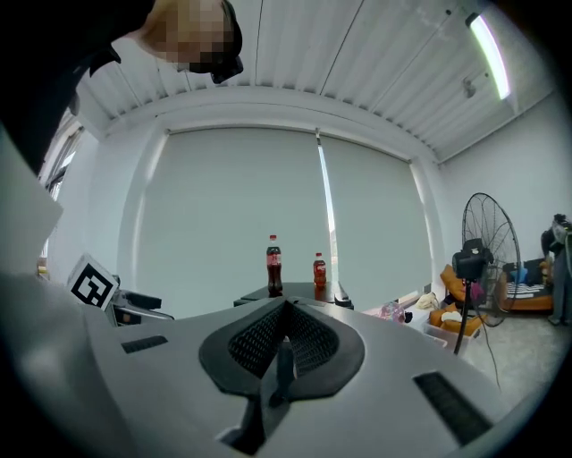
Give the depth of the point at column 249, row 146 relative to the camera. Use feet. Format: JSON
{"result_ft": 3.7}

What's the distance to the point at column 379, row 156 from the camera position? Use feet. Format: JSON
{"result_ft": 4.8}

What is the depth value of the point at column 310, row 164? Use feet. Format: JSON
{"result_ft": 4.0}

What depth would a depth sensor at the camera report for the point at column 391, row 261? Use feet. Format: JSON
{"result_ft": 3.9}

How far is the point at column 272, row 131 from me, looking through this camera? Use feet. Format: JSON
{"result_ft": 4.0}

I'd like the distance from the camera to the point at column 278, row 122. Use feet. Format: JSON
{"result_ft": 3.9}

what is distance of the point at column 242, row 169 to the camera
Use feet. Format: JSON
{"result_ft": 3.5}

